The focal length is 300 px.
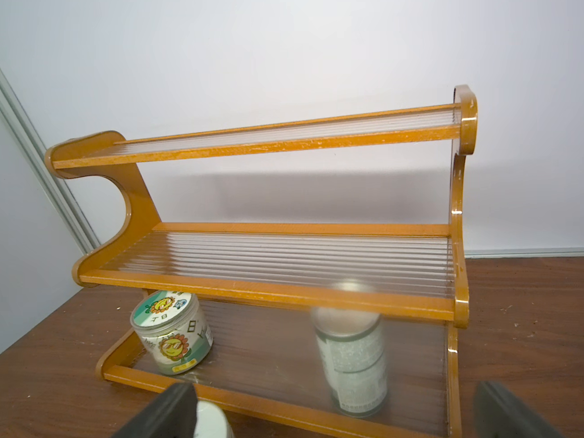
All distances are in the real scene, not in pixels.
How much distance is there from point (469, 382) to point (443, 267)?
15.9 cm

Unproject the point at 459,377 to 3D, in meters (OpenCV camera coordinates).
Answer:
(0.212, 0.186, 0.352)

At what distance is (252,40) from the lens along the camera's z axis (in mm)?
507

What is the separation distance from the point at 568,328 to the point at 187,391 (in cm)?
50.2

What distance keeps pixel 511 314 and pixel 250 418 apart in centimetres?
39.2

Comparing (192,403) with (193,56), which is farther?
(193,56)

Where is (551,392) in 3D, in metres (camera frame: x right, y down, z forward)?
(0.299, 0.187, 0.310)

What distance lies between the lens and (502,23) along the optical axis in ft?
1.309

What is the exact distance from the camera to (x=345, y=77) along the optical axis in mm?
489

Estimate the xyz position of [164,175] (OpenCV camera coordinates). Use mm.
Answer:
(-271, -86, 683)

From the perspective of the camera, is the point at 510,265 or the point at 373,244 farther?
the point at 510,265

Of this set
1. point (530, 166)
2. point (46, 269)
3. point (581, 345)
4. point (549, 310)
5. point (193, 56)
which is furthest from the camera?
point (46, 269)

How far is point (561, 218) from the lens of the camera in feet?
1.584

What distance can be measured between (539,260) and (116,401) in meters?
0.707

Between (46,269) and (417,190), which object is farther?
(46,269)

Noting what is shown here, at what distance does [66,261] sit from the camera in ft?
2.628

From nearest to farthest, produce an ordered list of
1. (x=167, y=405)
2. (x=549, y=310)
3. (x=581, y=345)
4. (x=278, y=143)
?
(x=167, y=405) → (x=278, y=143) → (x=581, y=345) → (x=549, y=310)

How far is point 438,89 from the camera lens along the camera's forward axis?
1.490ft

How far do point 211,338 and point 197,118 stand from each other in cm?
37.5

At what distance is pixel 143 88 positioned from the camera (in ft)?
1.978

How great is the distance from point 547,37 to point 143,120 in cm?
69.0

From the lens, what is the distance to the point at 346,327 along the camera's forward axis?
0.288m

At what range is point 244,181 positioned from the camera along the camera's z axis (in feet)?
2.068
